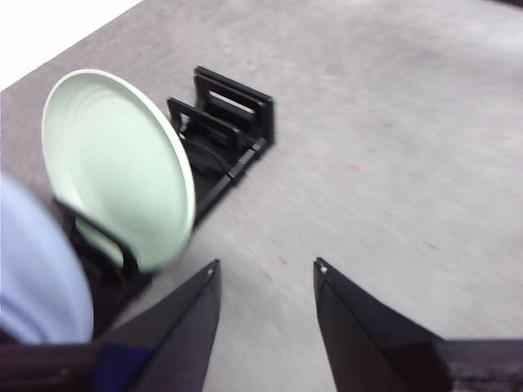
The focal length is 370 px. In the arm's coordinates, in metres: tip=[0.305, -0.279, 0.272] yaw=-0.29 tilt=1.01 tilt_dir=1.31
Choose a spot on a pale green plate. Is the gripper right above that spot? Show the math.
Pale green plate: at (117, 163)
Going straight down, the gripper lands: below the image
Gap right in the image: about -0.158 m
Gap up in the image: about 0.195 m
Image right, in the arm's axes = (cos(yaw), sin(yaw)) = (cos(-0.29), sin(-0.29)) = (0.958, -0.286)
Image up, in the arm's axes = (-sin(yaw), cos(yaw)) = (0.286, 0.958)
Move = gap right * image right + gap up * image up = -0.158 * (0.958, -0.286) + 0.195 * (0.286, 0.958) = (-0.096, 0.232) m
Target = tip + move = (0.305, -0.279) + (-0.096, 0.232) = (0.209, -0.047) m
Distance to move = sqrt((-0.096)^2 + 0.232^2) = 0.251 m
Lined up (within 0.02 m)? 0.251 >= 0.02, so no
